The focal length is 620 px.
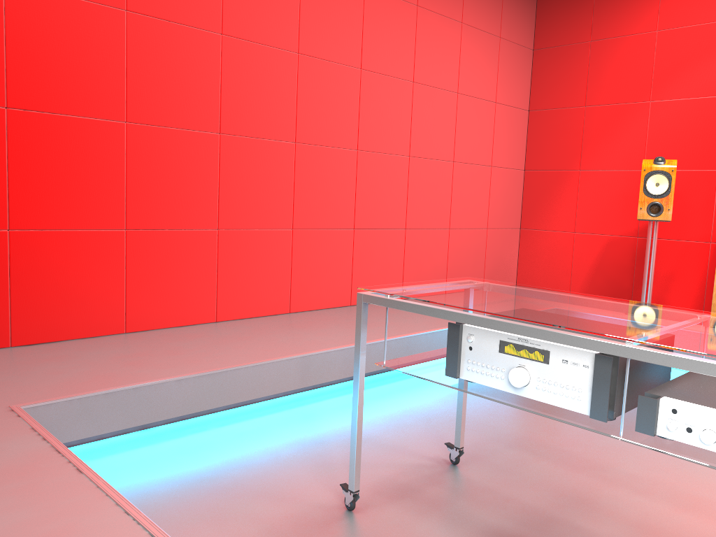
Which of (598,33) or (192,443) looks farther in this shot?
(598,33)

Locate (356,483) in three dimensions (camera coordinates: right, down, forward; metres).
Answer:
(-0.01, 0.64, 1.85)

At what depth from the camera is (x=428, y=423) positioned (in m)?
2.67

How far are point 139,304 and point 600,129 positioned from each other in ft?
12.1

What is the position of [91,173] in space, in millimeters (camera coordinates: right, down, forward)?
(-1202, -427, 2795)

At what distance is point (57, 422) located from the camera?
203 cm

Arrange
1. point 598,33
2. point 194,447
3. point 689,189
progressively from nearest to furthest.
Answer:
point 194,447 < point 689,189 < point 598,33

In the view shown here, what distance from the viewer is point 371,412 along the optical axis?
2.78 metres

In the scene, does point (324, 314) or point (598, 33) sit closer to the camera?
point (324, 314)

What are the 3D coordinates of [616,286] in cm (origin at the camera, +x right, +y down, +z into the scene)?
(200, 14, 479)

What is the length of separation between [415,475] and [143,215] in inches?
70.1

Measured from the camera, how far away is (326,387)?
10.2ft

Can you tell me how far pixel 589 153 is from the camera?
4.90 meters

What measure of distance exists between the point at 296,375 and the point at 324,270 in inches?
47.7

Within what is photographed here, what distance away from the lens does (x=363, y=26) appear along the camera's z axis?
3.85 metres

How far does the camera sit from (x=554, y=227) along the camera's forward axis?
5.14m

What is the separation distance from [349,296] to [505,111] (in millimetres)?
2165

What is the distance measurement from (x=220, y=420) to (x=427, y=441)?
0.86m

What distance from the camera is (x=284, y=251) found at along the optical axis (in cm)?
361

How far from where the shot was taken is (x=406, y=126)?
4218 mm

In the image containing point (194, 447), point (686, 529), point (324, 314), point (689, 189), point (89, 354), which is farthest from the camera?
point (689, 189)

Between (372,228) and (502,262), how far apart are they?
1.62 m

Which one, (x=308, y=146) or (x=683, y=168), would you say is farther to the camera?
(x=683, y=168)
